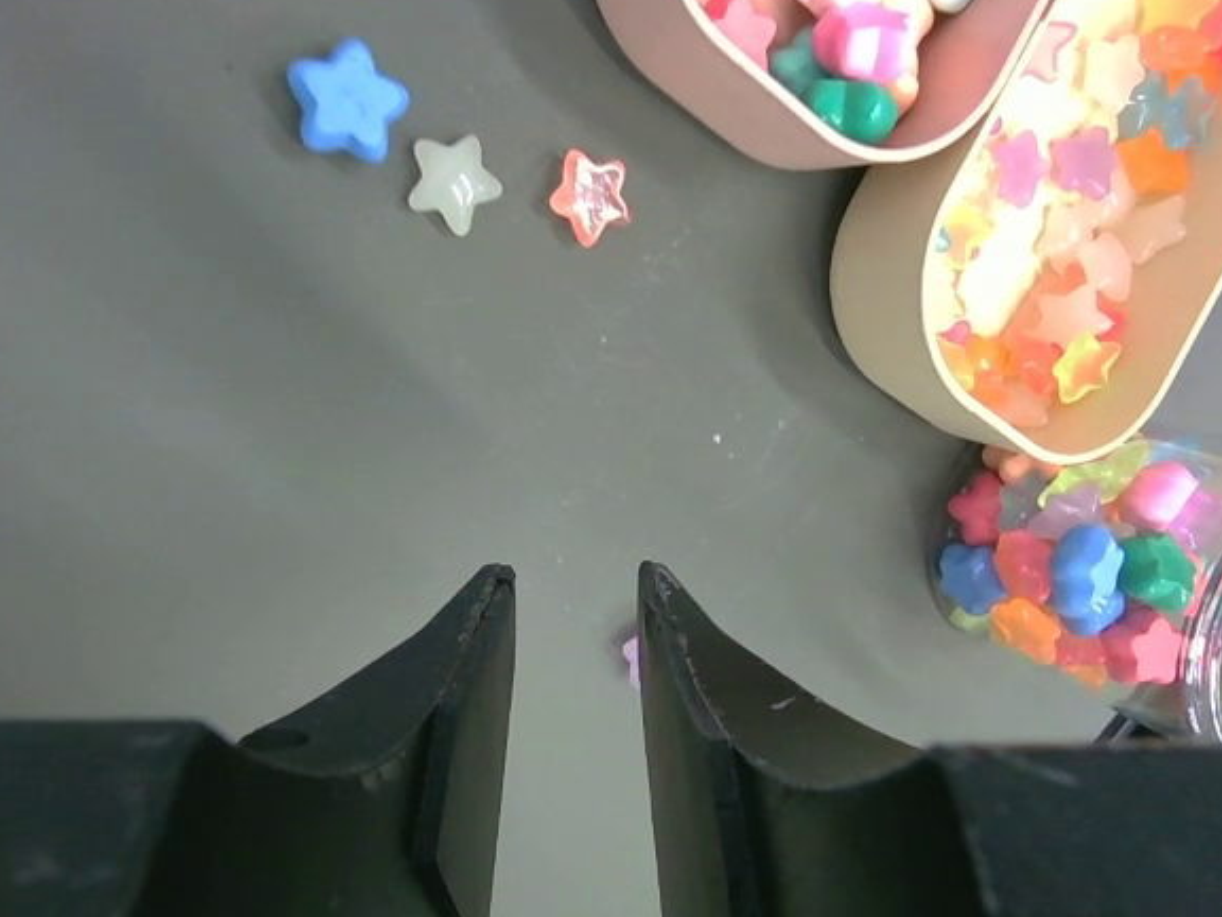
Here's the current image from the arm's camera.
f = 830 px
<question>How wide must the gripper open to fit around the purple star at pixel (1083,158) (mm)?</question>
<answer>20 millimeters</answer>
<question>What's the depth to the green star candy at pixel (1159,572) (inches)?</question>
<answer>9.1 inches</answer>
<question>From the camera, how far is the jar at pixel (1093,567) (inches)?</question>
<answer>8.9 inches</answer>
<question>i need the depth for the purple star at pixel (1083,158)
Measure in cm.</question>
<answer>24.5 centimeters</answer>
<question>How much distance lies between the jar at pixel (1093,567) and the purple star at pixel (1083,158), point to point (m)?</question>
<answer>0.122 meters</answer>
